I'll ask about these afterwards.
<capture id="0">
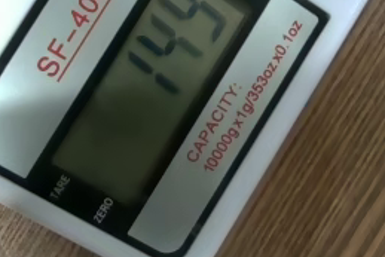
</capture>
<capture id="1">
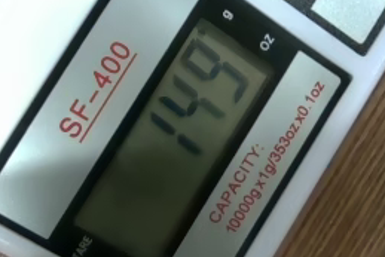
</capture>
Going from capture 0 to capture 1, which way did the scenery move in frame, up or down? down
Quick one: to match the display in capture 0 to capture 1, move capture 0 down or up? down
